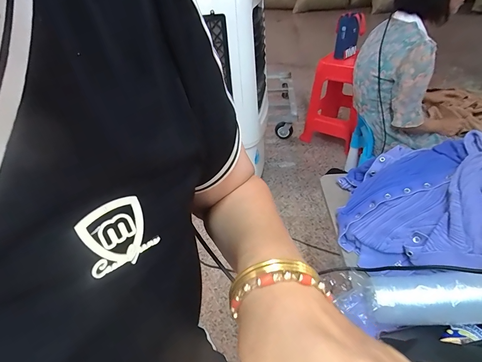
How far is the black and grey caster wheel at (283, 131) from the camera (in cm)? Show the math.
Opposite edges: (274, 130), (293, 130)
True span ≈ 12.1 cm
Apparent span = 293 − 274 = 19 px
Focal length ≈ 290 px
Distance = focal length × true span ÷ apparent span = 290 × 12.1 ÷ 19 = 184.7 cm
